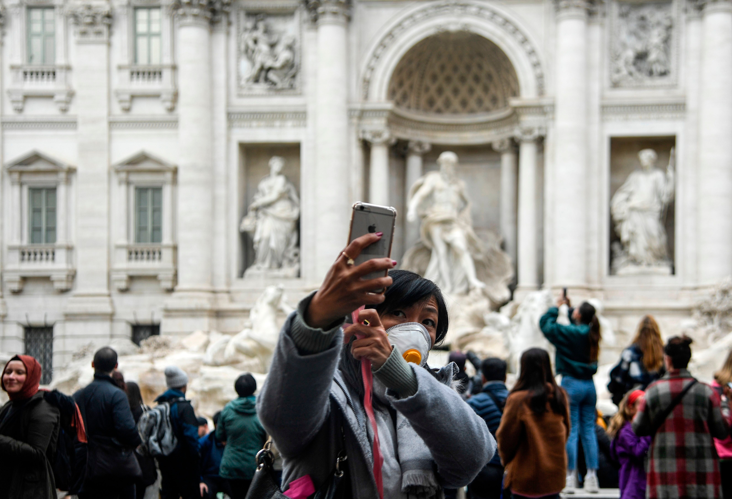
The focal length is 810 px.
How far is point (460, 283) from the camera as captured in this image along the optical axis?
60.5 feet

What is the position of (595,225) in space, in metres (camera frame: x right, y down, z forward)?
(5.12, -0.54, 18.19)

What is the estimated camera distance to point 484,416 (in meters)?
6.14

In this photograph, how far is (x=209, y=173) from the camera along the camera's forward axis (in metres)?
18.6

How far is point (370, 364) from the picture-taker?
2549 mm

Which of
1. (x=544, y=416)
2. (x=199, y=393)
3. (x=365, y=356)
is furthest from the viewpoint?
(x=199, y=393)

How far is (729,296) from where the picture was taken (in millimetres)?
16797

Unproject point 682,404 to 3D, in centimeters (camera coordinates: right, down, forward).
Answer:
(226, 110, 582)

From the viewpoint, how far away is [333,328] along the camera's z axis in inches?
88.1

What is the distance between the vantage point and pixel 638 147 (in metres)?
19.0

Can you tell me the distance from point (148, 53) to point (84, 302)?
610 centimetres

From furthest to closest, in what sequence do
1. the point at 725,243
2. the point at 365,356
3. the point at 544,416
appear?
the point at 725,243 → the point at 544,416 → the point at 365,356

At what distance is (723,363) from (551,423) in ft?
19.3

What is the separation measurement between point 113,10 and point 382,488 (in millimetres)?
18914

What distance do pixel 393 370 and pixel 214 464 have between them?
5.79 metres

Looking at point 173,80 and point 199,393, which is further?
point 173,80

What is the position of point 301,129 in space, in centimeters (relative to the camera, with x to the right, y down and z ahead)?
(-149, -278, 1891)

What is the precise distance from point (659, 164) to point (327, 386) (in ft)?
59.3

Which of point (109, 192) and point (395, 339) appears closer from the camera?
point (395, 339)

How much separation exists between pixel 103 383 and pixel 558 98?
45.1 ft

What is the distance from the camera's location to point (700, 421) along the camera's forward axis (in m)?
5.82

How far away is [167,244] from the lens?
62.4ft

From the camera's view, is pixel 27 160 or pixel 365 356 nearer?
pixel 365 356
